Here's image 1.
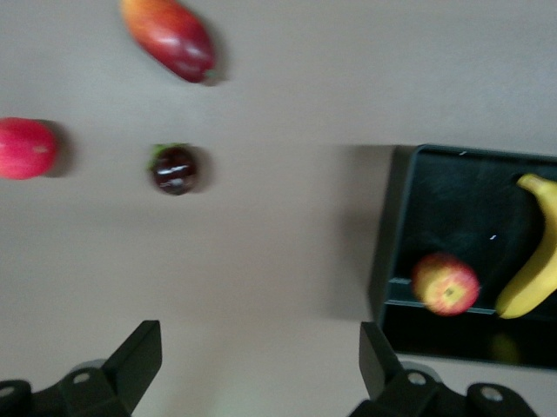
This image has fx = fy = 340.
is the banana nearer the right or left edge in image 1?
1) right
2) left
1
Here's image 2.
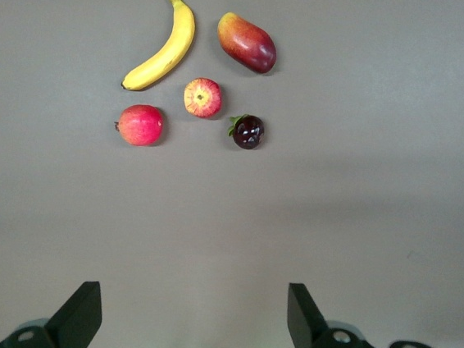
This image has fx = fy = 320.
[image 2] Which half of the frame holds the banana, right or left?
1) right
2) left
2
